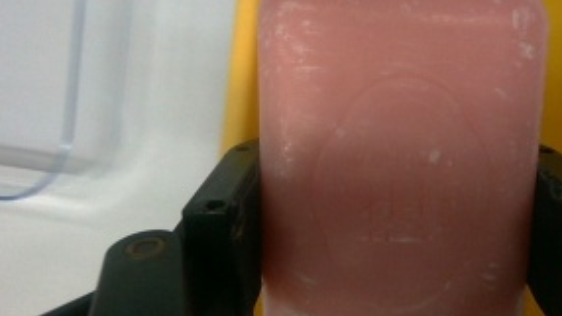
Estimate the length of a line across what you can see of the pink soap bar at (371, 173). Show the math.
True size ~ 4.6 cm
Edges: (262, 173), (535, 173)
Size in the image = 535 - 262 = 273 px
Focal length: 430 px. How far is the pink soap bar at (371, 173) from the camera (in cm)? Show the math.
Depth = focal length * true size / size in the image = 430 * 4.6 / 273 = 7.2 cm
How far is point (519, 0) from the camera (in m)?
0.066
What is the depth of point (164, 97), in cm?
14.3
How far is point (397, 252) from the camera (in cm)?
7.1
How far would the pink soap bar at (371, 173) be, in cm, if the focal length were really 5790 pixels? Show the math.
Depth = focal length * true size / size in the image = 5790 * 4.6 / 273 = 97.6 cm
